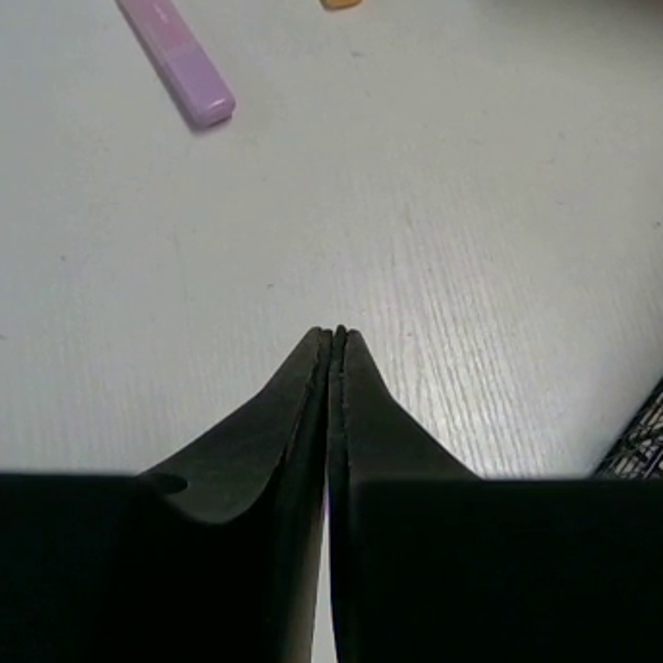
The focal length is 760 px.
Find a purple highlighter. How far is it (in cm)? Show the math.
Pixel: (203, 97)
Opposite edges: (148, 53), (189, 28)
Size in the image = sqrt((189 - 148)**2 + (53 - 28)**2) = 48 px
True size ~ 2.6 cm
Distance = focal length * true size / size in the image = 760 * 2.6 / 48 = 41.2 cm
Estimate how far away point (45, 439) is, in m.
0.337
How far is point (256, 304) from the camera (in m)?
0.368
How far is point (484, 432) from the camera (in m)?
0.355
